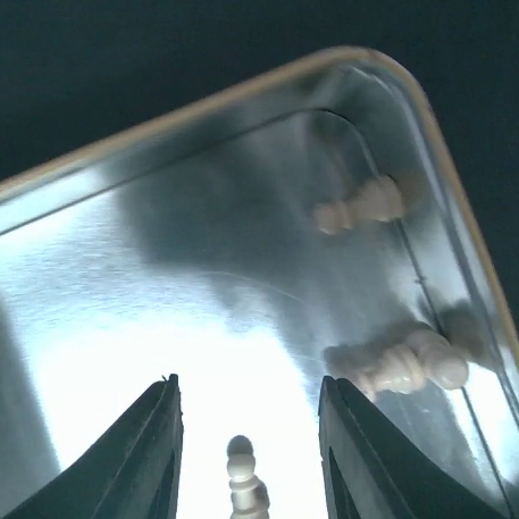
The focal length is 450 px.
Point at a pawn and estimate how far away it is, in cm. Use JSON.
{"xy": [250, 503], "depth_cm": 16.5}
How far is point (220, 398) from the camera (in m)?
0.165
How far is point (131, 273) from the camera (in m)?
0.164
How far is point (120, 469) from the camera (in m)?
0.059
